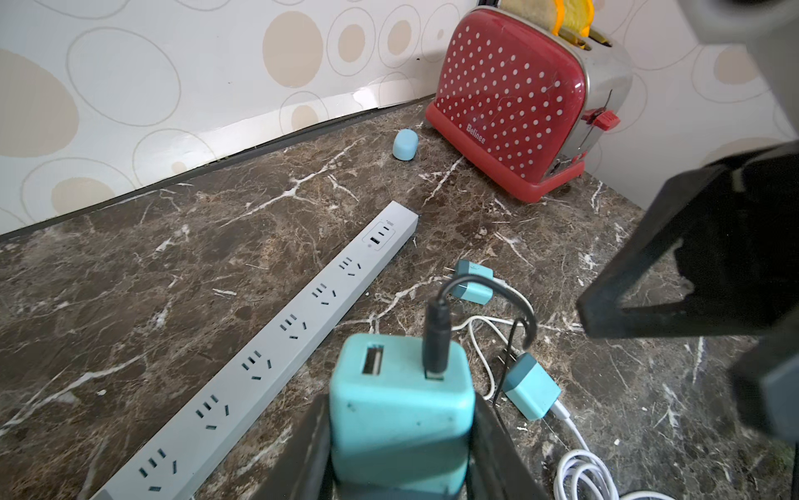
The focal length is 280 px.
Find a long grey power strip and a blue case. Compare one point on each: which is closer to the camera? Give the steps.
Long grey power strip: at (276, 342), depth ≈ 25.8 cm
Blue case: at (405, 146), depth ≈ 47.6 cm
Comparison: 25.8 < 47.6
Closer to the camera: long grey power strip
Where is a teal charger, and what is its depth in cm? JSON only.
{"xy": [403, 403], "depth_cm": 7.3}
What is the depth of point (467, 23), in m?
0.42
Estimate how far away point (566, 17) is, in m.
0.37
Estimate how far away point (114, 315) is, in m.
0.28
